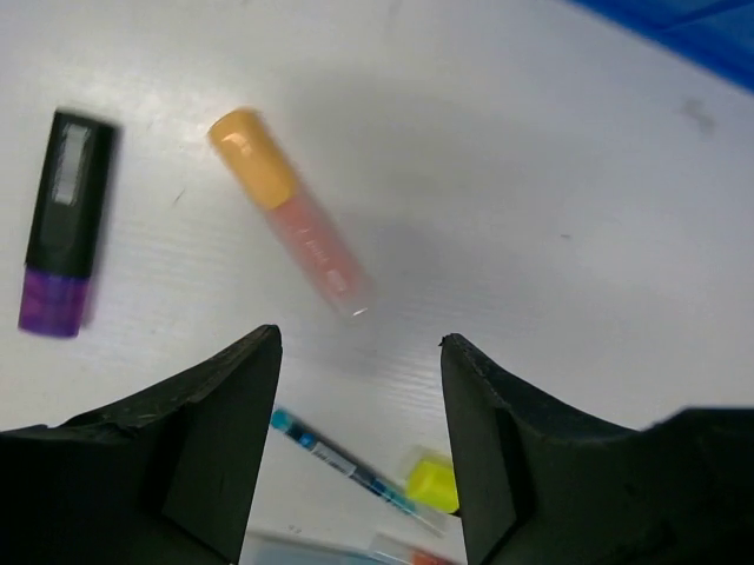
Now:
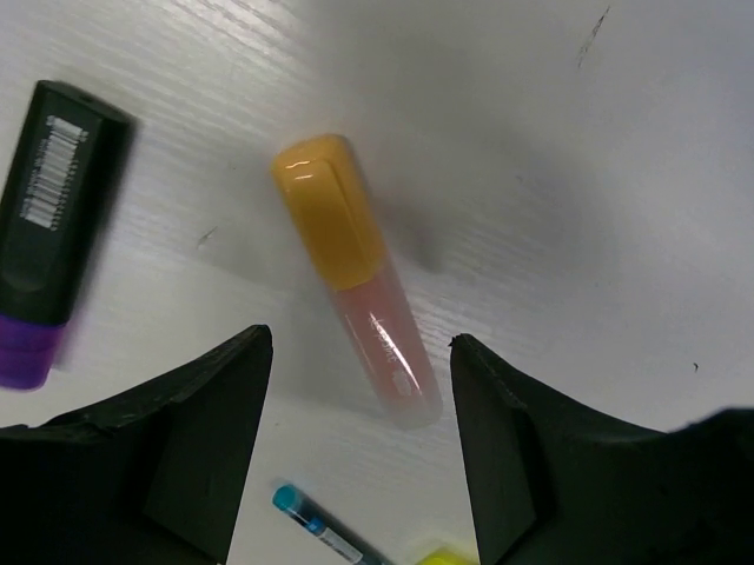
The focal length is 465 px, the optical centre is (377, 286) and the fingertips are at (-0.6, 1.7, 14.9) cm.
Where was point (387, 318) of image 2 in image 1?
[310, 229]
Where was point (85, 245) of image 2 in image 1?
[95, 216]
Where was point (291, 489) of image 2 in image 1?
[282, 412]
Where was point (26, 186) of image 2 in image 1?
[54, 177]
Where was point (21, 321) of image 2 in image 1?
[58, 275]
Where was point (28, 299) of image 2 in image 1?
[61, 259]
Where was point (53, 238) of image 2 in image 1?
[73, 211]
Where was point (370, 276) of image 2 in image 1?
[287, 193]
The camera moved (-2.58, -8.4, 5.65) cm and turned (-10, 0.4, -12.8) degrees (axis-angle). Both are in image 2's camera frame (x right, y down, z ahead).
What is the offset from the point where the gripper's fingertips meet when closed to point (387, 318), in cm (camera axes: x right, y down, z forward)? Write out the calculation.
In image 1: (310, 229)
Lens distortion: small
Corrected for the turn = (310, 229) rotated by (10, -0.4, 12.8) degrees = (328, 130)
Disparity in y = 130 - 318 = -188 px
Pixels from centre = 130 - 286 = -156 px
Depth = (focal length * move down - pixels from centre * move ahead) / disparity = (465 * (-8.4) - (-156) * 5.65) / (-188) = (-3906 - (-881.4)) / (-188) = -3024.6 / (-188) = 16.1 cm
Right of the camera = (x - centre x) * depth / focal length = (387 - 377) * 16.1 / 465 = 0.3 cm
Down from the camera = (y - centre y) * depth / focal length = (318 - 286) * 16.1 / 465 = 1.1 cm
Offset = (right, down, depth) - fingertips = (0.3, 1.1, 16.1) - (-0.6, 1.7, 14.9) = (0.9, -0.6, 1.2) cm
Would the fingertips close on that exact spot? maybe
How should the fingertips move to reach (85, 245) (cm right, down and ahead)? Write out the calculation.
In image 1: (95, 216)
Lens distortion: small
Corrected for the turn = (95, 216) rotated by (10, -0.4, 12.8) degrees = (108, 64)
Disparity in y = 64 - 245 = -181 px
Pixels from centre = 64 - 286 = -222 px
Depth = (focal length * move down - pixels from centre * move ahead) / disparity = (465 * (-8.4) - (-222) * 5.65) / (-181) = (-3906 - (-1254.3)) / (-181) = -2651.7 / (-181) = 14.7 cm
Right of the camera ~ -9.4 cm
Down from the camera ~ -1.3 cm
Offset = (right, down, depth) - fingertips = (-9.4, -1.3, 14.7) - (-0.6, 1.7, 14.9) = (-8.8, -3.0, -0.2) cm
Would the fingertips close on that exact spot? no
